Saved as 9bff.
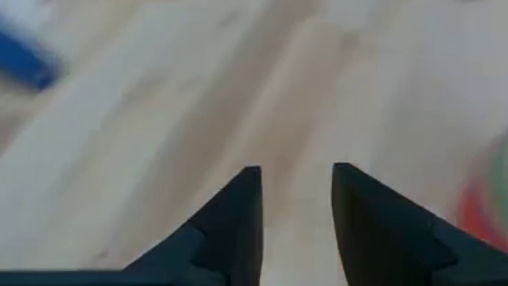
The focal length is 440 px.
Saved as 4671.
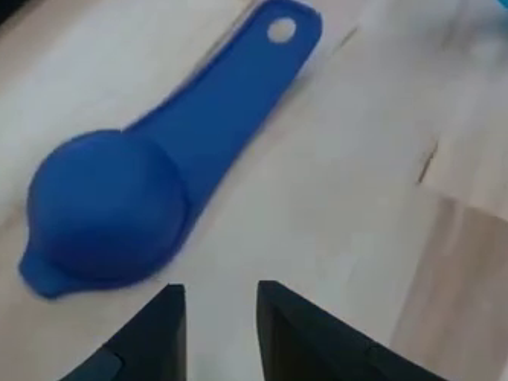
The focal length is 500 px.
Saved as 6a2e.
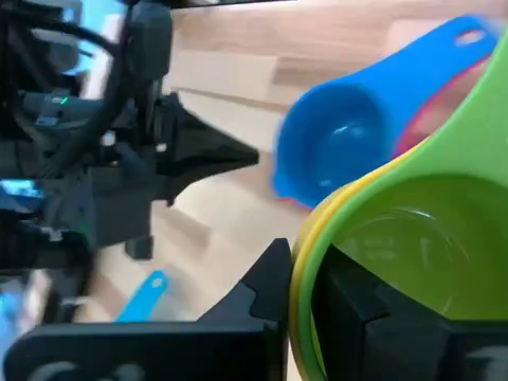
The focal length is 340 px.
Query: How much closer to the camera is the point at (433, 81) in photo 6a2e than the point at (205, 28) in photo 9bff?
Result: 15.9 centimeters.
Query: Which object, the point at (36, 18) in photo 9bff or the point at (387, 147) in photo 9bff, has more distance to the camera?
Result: The point at (36, 18) in photo 9bff.
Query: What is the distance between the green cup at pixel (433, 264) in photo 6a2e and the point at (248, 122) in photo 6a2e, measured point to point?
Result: 24.3 centimeters.
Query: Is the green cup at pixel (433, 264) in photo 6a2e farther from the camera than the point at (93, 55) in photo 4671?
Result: No.
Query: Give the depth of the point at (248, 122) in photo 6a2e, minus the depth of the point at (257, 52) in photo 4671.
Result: 14.0 centimeters.
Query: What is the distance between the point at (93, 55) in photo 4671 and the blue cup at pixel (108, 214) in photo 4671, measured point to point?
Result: 9.8 centimeters.
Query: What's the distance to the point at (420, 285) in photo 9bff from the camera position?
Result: 6.3 centimeters.
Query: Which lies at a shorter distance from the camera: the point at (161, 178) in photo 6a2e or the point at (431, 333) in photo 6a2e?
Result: The point at (431, 333) in photo 6a2e.
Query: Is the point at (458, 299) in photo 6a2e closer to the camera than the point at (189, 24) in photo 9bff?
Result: Yes.
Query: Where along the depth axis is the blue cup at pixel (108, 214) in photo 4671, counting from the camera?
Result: 13.2 centimeters.
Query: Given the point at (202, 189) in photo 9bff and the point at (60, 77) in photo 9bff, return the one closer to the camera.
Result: The point at (202, 189) in photo 9bff.
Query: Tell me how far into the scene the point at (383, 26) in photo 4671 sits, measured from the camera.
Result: 20.9 centimeters.
